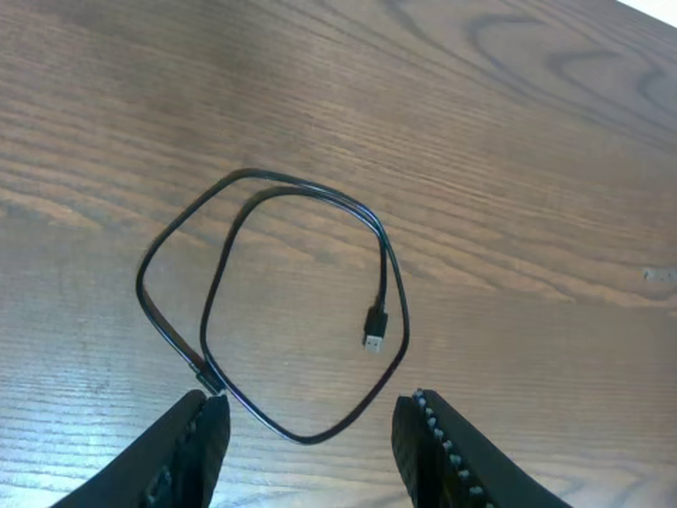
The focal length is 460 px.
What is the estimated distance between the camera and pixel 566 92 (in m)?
0.498

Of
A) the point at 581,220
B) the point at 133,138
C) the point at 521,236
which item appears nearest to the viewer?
the point at 133,138

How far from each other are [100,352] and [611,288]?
0.499 m

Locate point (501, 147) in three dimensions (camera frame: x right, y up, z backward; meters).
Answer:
(0.159, 0.105, -0.459)

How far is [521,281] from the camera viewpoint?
45.7cm

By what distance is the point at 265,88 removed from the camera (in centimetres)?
36.8

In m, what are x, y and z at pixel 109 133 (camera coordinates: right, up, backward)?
(-0.165, 0.087, -0.320)

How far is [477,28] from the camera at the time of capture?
1.499ft

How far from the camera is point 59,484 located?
0.294 m

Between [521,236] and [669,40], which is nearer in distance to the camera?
[521,236]

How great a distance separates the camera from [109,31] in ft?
1.062

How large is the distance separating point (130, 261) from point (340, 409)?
20.2 centimetres

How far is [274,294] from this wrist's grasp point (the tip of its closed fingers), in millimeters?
269

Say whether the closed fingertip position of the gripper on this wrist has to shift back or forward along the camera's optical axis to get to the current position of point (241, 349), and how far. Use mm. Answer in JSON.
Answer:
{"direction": "forward", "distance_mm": 252}

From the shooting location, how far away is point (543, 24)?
1.615ft

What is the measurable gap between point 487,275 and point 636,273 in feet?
0.675

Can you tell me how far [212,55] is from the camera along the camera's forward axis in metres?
0.352

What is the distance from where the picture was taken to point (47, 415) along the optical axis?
0.294 meters

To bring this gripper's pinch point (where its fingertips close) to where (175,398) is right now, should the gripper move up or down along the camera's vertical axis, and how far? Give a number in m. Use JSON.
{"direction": "down", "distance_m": 0.071}

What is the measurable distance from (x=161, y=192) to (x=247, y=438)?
0.196 meters

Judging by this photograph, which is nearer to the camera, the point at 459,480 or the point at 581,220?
the point at 459,480

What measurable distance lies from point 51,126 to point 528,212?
0.422 metres

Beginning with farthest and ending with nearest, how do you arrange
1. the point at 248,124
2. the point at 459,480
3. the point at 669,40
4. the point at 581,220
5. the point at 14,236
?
the point at 669,40 > the point at 581,220 > the point at 248,124 > the point at 14,236 > the point at 459,480

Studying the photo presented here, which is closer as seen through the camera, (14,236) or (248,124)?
(14,236)

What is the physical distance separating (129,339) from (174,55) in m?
0.214

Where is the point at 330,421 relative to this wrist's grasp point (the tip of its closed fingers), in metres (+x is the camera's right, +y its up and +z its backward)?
(-0.001, -0.102, -0.277)

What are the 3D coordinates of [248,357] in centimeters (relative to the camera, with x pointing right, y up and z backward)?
(-6.9, -8.0, -34.9)
